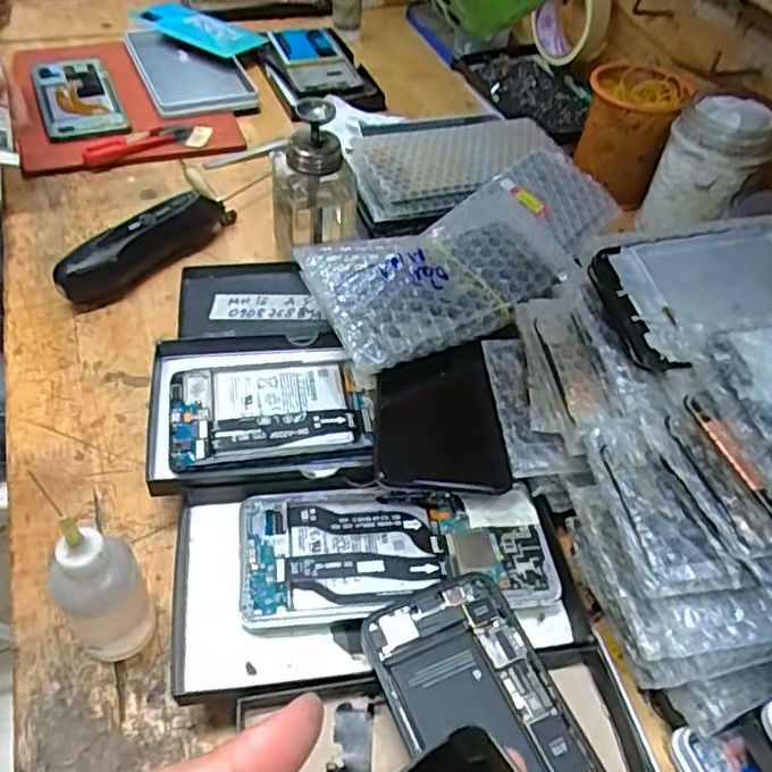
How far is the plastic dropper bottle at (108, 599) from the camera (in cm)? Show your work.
Opposite edges: (61, 518), (131, 657)
True size across the view ≈ 7.0 cm
Size in the image = √((131 − 61)² + (657 − 518)²) = 156 px
Focal length ≈ 680 px
Distance from the camera = focal length × true size / size in the image = 680 × 7.0 / 156 = 30.5 cm
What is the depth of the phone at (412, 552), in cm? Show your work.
Opposite edges: (240, 564), (545, 539)
True size across the view ≈ 15.9 cm
Size in the image = √((545 − 240)² + (564 − 539)²) = 306 px
Distance from the camera = focal length × true size / size in the image = 680 × 15.9 / 306 = 35.3 cm
